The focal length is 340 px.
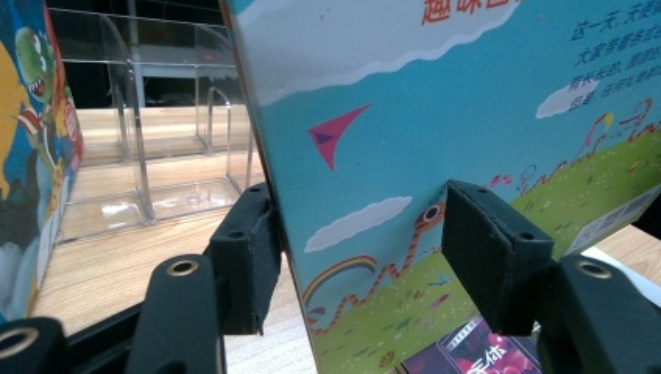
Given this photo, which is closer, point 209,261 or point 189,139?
point 209,261

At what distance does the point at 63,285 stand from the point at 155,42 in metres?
0.223

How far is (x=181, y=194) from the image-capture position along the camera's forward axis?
0.301 metres

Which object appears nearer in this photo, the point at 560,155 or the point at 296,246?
the point at 296,246

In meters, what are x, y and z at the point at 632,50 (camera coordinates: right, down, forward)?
(0.101, -0.046, 0.113)

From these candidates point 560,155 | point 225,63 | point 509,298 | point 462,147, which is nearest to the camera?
point 509,298

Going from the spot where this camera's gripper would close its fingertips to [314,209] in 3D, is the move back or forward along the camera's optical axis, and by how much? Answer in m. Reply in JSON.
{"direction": "back", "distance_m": 0.035}

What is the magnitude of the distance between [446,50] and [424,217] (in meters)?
0.047

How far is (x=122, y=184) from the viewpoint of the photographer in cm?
29.8

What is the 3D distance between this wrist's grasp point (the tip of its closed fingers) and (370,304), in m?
0.032

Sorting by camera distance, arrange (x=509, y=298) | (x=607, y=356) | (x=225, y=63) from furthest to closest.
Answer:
(x=225, y=63) > (x=509, y=298) > (x=607, y=356)

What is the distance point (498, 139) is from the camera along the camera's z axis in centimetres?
9.8

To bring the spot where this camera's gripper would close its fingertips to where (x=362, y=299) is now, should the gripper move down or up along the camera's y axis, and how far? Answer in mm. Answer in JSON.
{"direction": "down", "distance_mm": 29}

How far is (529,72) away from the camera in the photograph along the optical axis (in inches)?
3.55

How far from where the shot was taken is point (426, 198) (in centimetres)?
9.6

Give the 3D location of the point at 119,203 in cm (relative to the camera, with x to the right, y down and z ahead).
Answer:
(-17.4, 1.3, 27.5)

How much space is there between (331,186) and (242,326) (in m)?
0.036

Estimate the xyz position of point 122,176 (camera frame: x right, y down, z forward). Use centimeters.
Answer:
(-19.1, -1.0, 30.7)

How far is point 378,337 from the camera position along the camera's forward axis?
0.460 feet

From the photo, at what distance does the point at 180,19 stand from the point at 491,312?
6.336 ft

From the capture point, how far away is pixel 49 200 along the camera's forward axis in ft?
0.741

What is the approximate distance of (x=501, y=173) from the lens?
0.109 meters

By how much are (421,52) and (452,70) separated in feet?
0.037

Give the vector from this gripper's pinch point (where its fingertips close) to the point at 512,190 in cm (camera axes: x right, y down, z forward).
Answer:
(5.7, -0.6, 1.0)

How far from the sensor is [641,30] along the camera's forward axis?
111mm

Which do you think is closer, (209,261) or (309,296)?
(209,261)

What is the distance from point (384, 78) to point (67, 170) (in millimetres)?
302
